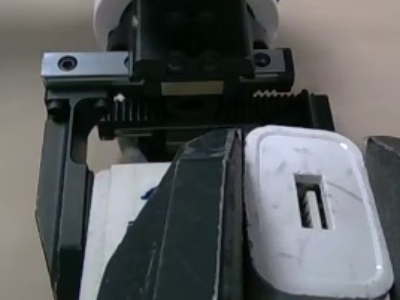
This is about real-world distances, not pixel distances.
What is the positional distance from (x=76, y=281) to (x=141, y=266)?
96 mm

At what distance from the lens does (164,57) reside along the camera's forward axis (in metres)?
0.17

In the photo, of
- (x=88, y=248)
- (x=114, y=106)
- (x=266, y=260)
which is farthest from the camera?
(x=114, y=106)

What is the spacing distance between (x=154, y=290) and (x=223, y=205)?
1.4 cm

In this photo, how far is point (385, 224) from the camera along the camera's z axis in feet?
0.29

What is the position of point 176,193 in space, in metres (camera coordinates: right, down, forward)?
(-0.003, 0.005, 0.076)

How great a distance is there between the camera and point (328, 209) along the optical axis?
3.67 inches

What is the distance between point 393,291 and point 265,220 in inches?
0.84

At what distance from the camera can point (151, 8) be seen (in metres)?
0.18

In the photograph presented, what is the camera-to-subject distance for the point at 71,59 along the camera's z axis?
185 millimetres

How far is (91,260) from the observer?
0.15m

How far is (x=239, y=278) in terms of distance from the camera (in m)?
0.07

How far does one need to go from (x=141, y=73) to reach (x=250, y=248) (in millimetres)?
97

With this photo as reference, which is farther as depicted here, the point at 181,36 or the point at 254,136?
the point at 181,36

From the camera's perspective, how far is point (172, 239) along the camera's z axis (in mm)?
68

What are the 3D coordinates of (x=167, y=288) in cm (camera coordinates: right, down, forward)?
(-0.3, 1.4, 6.3)

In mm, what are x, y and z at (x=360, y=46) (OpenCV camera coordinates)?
(79, -50, 281)

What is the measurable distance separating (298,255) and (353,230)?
0.01 meters

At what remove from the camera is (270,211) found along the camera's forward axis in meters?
0.09

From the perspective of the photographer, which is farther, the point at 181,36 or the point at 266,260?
the point at 181,36

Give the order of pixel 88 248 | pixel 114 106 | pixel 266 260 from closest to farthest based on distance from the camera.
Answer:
pixel 266 260, pixel 88 248, pixel 114 106
